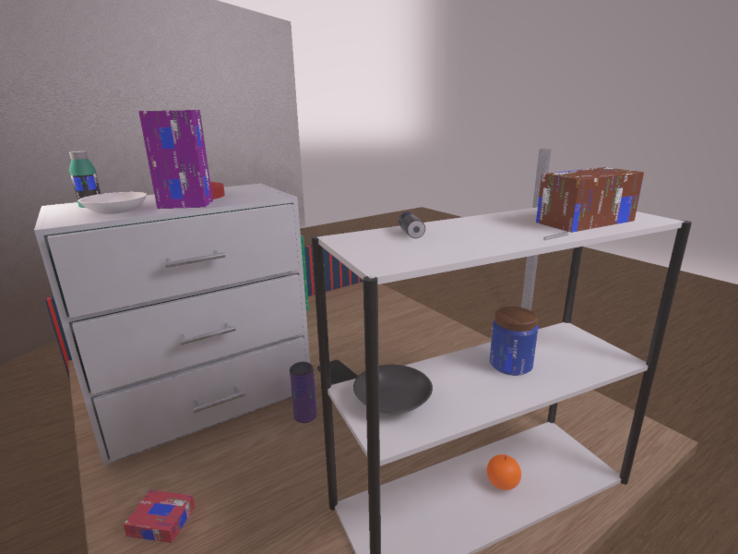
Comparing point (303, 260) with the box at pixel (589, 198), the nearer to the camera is the box at pixel (589, 198).
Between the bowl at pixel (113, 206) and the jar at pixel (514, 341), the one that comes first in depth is the jar.
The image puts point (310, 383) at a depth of 981 mm.
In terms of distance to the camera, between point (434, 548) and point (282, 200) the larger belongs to point (282, 200).
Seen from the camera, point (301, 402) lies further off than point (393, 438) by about 392 mm.
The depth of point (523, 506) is 782 mm.
